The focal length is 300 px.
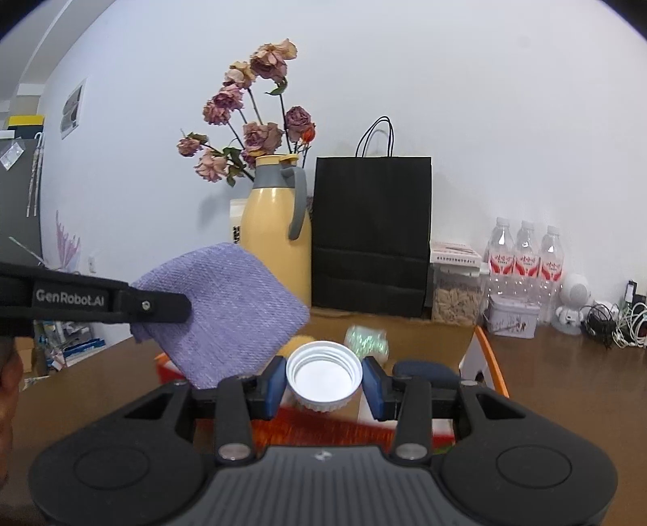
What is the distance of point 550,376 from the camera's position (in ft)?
1.169

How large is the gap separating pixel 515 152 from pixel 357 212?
0.401m

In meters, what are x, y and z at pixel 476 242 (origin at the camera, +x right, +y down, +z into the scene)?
(0.346, -0.113, 0.619)

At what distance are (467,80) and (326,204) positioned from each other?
18.33 inches

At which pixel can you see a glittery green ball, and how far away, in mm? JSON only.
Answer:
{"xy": [366, 340], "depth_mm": 381}

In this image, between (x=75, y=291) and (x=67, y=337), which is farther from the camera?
(x=67, y=337)

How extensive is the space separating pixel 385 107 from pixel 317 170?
0.241 metres

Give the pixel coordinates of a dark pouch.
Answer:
(425,372)

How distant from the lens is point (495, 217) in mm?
587

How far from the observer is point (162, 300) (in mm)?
153

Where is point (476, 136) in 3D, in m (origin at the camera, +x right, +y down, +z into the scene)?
(0.344, -0.353, 0.554)

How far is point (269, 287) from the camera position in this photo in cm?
21.1

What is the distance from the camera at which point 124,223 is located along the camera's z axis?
1.073 meters

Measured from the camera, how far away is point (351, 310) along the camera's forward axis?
2.129 feet

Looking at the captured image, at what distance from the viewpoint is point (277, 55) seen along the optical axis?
0.387 meters

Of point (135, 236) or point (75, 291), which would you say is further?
point (135, 236)

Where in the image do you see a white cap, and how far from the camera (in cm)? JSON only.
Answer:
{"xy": [324, 374], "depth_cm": 13.9}

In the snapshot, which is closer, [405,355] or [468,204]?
[405,355]

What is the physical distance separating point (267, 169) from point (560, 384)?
613 millimetres

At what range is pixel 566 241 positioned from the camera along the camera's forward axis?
1.722 ft
